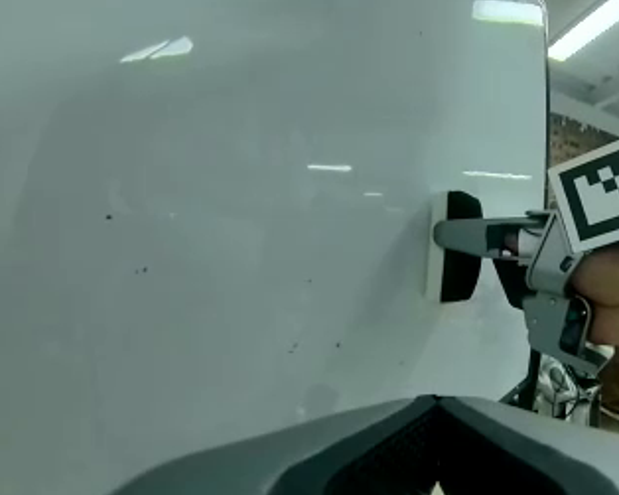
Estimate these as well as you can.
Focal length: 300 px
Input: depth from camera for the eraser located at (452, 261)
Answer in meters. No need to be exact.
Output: Around 0.25 m.
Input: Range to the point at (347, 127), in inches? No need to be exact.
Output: Estimated at 9 in.
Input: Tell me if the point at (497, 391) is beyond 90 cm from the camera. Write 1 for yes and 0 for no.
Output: 0
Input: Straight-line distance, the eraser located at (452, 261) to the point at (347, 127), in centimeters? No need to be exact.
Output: My estimate is 15 cm.
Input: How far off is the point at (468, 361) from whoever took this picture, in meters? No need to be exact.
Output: I'd estimate 0.33 m.
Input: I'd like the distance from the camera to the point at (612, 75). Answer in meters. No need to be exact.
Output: Maybe 1.67 m.
